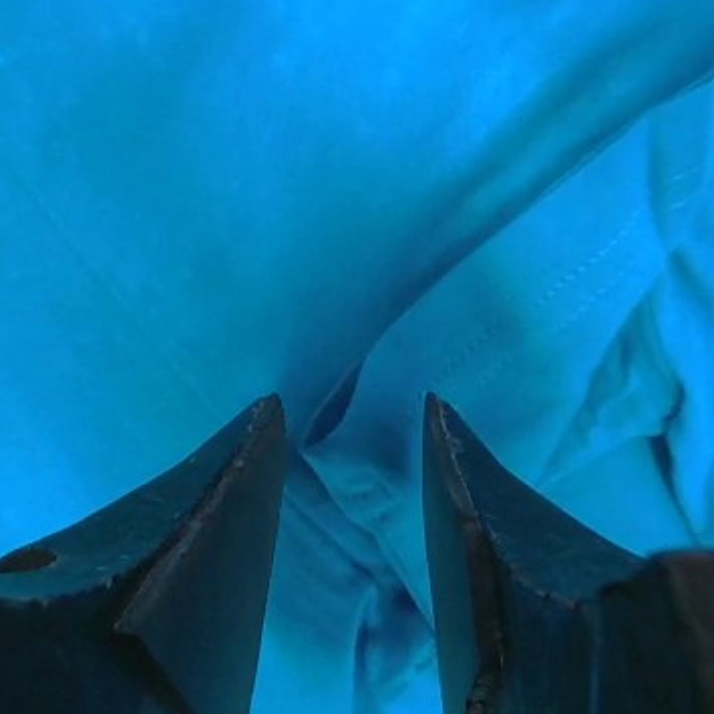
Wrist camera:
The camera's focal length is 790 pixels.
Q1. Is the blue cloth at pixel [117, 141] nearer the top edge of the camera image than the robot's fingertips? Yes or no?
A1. yes

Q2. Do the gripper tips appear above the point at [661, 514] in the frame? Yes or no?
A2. yes

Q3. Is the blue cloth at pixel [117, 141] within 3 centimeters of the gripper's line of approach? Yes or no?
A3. no

